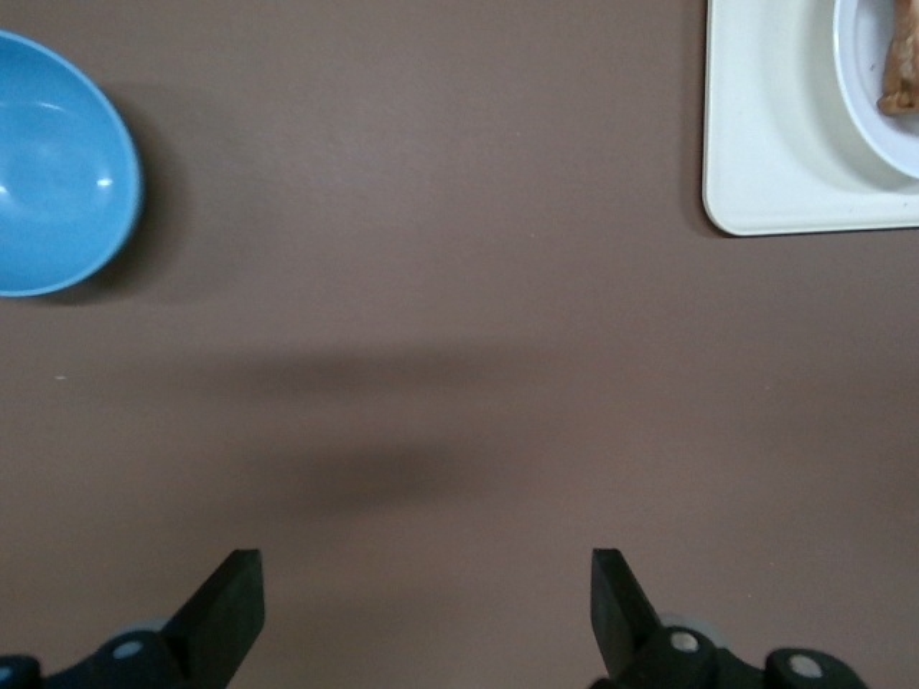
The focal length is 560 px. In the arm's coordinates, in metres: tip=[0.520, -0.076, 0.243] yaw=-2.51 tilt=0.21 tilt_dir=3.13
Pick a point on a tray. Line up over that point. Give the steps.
Tray: pixel (793, 168)
Spot straight below the gripper: (391, 368)
Offset right in the image ≈ 0.312 m
Offset up in the image ≈ 0.136 m
Image right, in the arm's axes = (cos(yaw), sin(yaw)) = (cos(-2.51), sin(-2.51)) = (-0.807, -0.590)
Image up, in the arm's axes = (-sin(yaw), cos(yaw)) = (0.590, -0.807)
Move = offset right · image right + offset up · image up = 0.312 · (-0.807, -0.590) + 0.136 · (0.590, -0.807) = (-0.172, -0.294) m
New position = tip + move = (0.520, -0.076) + (-0.172, -0.294) = (0.348, -0.370) m
Length of the move = √((-0.172)² + (-0.294)²) = 0.341 m
Lined up before moving (within 0.02 m)? 0.341 ≥ 0.02, so no
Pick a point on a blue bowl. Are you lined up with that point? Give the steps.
Blue bowl: pixel (72, 185)
Spot straight below the gripper: (391, 368)
Offset right in the image ≈ -0.185 m
Offset up in the image ≈ 0.127 m
Image right, in the arm's axes = (cos(yaw), sin(yaw)) = (cos(-2.51), sin(-2.51)) = (-0.807, -0.590)
Image up, in the arm's axes = (-sin(yaw), cos(yaw)) = (0.590, -0.807)
Move = offset right · image right + offset up · image up = -0.185 · (-0.807, -0.590) + 0.127 · (0.590, -0.807) = (0.224, 0.007) m
New position = tip + move = (0.520, -0.076) + (0.224, 0.007) = (0.744, -0.069) m
Length of the move = √(0.224² + 0.007²) = 0.224 m
Lined up (within 0.02 m)? 0.224 ≥ 0.02, so no
